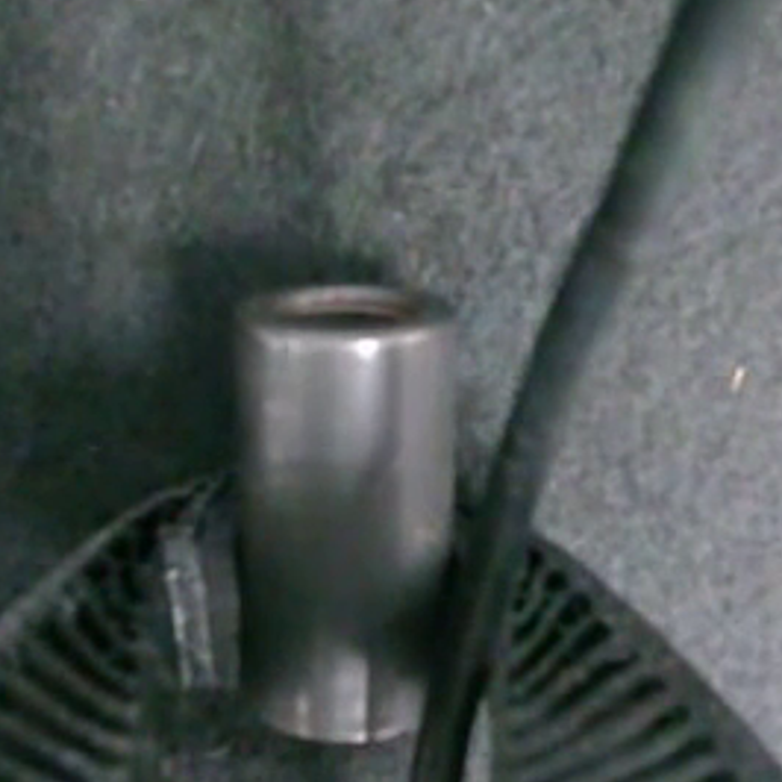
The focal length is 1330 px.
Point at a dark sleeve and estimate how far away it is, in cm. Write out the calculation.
Location: (339, 495)
Edges: (345, 286), (345, 742)
Apparent size = 742 - 286 = 456 px
Physical size ≈ 3.8 cm
Distance from the camera = focal length · physical size / apparent size = 1330 · 3.8 / 456 = 11.1 cm
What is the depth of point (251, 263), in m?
0.12
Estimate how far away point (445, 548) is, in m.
0.11
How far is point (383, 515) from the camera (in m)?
0.11
